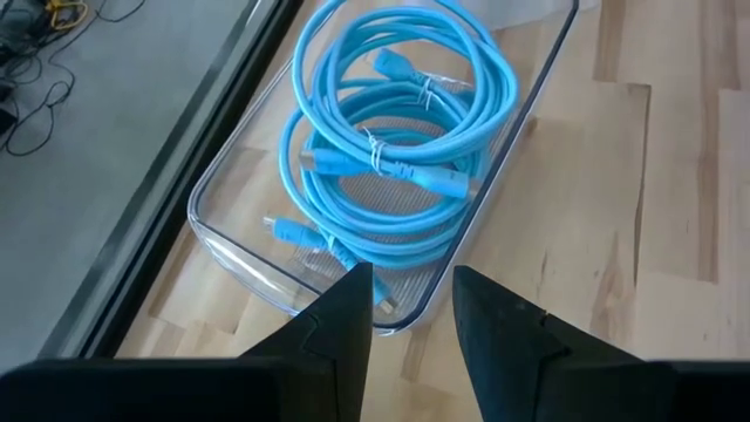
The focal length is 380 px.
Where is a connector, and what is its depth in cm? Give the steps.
Location: (321, 160)
Edge pixels: (299, 158), (370, 166)
Size in pixels = sqrt((370 - 299)^2 + (166 - 158)^2) = 71 px
True size ≈ 4.7 cm
Distance from the camera = focal length * true size / size in pixels = 380 * 4.7 / 71 = 25.2 cm
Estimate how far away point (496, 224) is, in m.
0.283
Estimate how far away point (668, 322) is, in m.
0.231
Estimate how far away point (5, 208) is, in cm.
180.5
